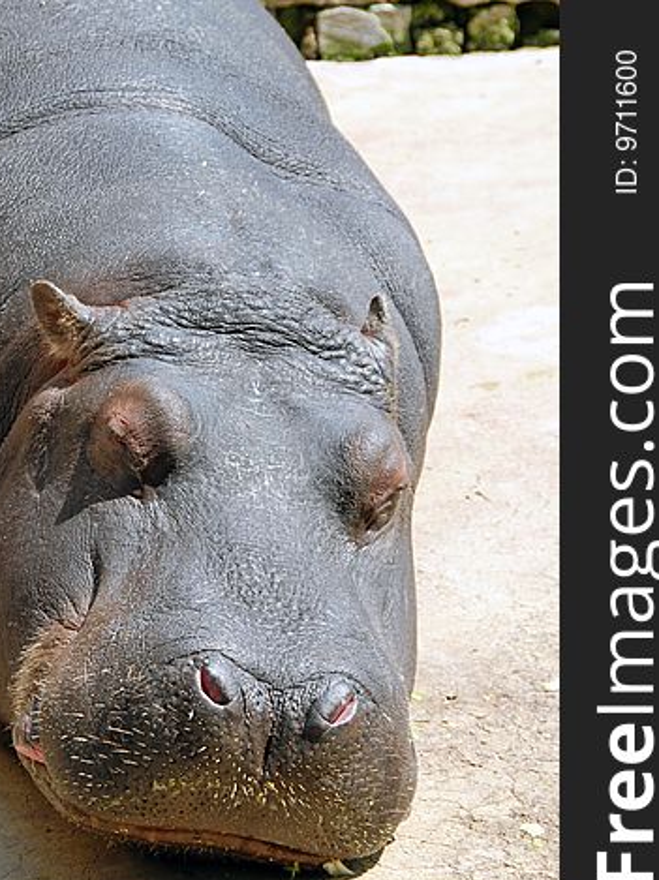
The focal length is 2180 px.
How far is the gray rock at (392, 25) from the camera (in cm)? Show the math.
Endpoints: (399, 3), (399, 54)
Real size ~ 31.1 cm
Apparent size = 54 - 3 = 51 px
Depth = focal length * real size / apparent size = 2180 * 31.1 / 51 = 1329.4 cm
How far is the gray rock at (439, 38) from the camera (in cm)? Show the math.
Endpoints: (414, 40), (464, 39)
Real size ~ 30.6 cm
Apparent size = sqrt((464 - 414)**2 + (40 - 39)**2) = 50 px
Depth = focal length * real size / apparent size = 2180 * 30.6 / 50 = 1334.2 cm
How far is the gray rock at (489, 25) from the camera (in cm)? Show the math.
Endpoints: (465, 27), (519, 27)
Real size ~ 33.1 cm
Apparent size = 519 - 465 = 54 px
Depth = focal length * real size / apparent size = 2180 * 33.1 / 54 = 1336.3 cm
